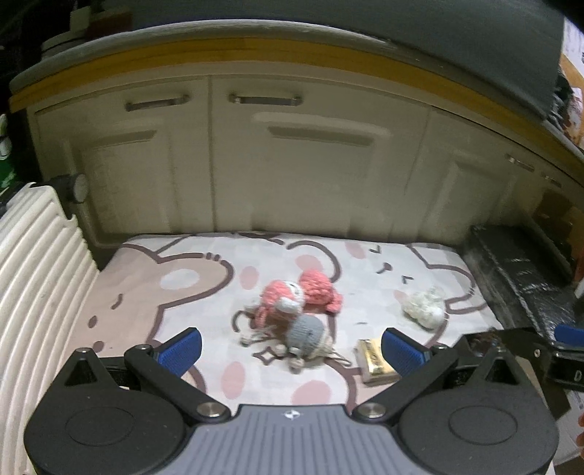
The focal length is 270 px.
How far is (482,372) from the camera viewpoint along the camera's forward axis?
6.8cm

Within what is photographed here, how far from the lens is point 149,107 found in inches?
12.76

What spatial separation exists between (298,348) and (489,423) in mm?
276

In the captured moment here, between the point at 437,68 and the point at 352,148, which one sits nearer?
the point at 437,68

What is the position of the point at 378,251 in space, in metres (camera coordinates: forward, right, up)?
(0.511, 0.170, 0.028)

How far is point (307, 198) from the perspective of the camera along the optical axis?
475 mm

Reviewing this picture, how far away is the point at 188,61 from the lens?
268 mm

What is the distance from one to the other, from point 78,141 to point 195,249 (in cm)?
30.9

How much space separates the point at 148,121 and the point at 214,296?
29.9cm

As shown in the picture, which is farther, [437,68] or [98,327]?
[98,327]

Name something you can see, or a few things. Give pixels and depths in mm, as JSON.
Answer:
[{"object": "grey crocheted toy", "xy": [306, 333], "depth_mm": 309}, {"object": "cartoon-print mat", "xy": [175, 292], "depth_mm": 396}]

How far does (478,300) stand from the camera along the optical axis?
1.480ft

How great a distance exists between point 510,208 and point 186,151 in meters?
0.718

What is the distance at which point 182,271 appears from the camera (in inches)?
16.88

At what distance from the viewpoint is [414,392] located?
0.219ft

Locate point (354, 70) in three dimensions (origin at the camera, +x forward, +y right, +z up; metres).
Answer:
(0.294, 0.086, 0.267)

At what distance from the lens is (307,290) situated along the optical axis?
379 millimetres

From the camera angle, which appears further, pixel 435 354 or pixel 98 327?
pixel 98 327
